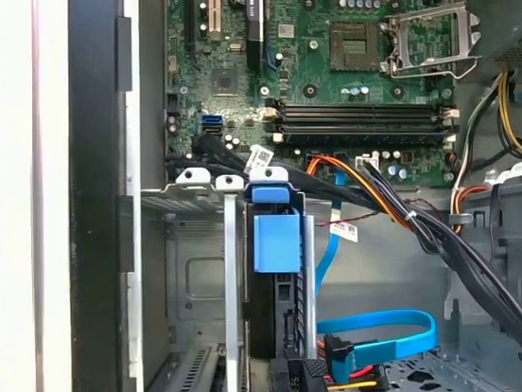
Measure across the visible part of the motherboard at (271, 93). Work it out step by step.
True size ≈ 24.0 cm
Endpoints: (167, 93), (453, 93)
Size in the image = 453 - 167 = 286 px
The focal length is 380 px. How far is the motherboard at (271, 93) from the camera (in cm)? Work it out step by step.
Distance = focal length * true size / size in the image = 380 * 24.0 / 286 = 31.9 cm
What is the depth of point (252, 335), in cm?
17.4
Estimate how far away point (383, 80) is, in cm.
31.7
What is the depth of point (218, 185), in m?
0.17
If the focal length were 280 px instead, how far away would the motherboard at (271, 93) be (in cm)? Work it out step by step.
Distance = focal length * true size / size in the image = 280 * 24.0 / 286 = 23.5 cm
